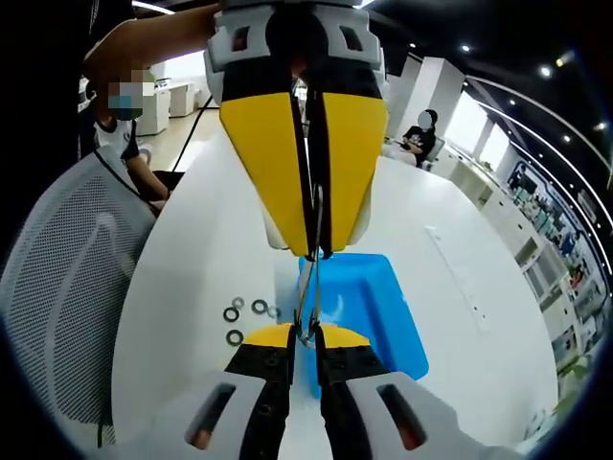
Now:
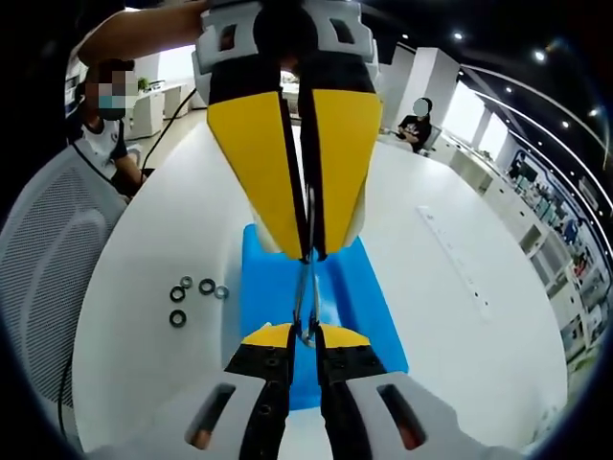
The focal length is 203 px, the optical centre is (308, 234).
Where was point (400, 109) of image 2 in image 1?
[405, 118]
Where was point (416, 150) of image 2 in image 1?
[419, 162]
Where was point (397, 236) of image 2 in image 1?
[411, 257]
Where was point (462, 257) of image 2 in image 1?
[464, 275]
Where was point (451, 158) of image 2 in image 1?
[453, 170]
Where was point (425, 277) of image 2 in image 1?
[434, 294]
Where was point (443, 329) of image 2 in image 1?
[448, 337]
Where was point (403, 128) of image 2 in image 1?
[408, 139]
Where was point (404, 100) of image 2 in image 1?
[409, 108]
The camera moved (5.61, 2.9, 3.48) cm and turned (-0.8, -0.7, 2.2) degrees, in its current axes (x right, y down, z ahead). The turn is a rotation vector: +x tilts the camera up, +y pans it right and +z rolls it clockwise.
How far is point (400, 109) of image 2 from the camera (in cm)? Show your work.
Match in image 1: (405, 118)
Lens distortion: too large to triangulate
Depth: about 341.0 cm
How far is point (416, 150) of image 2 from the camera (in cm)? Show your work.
Match in image 1: (419, 162)
Lens distortion: too large to triangulate
Depth: about 187.0 cm
